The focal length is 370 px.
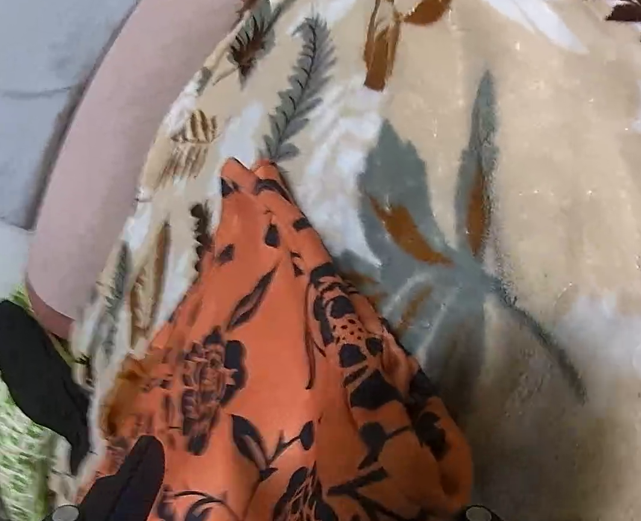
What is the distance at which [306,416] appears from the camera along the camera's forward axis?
12.8 cm

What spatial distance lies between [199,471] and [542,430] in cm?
15.5

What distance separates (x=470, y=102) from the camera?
5.30 inches

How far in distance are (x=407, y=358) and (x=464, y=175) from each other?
0.238 ft

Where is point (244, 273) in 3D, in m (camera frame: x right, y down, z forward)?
(-0.039, 0.007, 0.192)

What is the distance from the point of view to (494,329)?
0.11 meters

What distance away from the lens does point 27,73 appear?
456 millimetres

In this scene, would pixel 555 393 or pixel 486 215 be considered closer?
pixel 555 393

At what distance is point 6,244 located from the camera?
687 mm

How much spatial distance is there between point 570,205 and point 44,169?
753 mm

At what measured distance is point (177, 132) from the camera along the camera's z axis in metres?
0.46

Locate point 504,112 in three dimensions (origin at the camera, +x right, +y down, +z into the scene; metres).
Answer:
(0.068, -0.057, 0.118)

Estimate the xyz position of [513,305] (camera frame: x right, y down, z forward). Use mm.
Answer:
(60, 11, 103)

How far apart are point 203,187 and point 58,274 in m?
0.40

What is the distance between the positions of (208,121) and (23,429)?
0.64 metres

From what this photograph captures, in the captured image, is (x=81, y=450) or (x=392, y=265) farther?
(x=81, y=450)

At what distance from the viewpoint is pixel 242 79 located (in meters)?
0.40

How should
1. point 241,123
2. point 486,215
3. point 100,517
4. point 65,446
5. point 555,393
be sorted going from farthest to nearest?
1. point 65,446
2. point 241,123
3. point 486,215
4. point 555,393
5. point 100,517

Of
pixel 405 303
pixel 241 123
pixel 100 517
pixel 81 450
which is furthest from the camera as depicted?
pixel 81 450

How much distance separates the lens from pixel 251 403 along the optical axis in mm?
152

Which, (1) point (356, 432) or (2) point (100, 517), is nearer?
(2) point (100, 517)

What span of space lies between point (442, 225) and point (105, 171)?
0.54m

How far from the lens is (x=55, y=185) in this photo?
0.53m
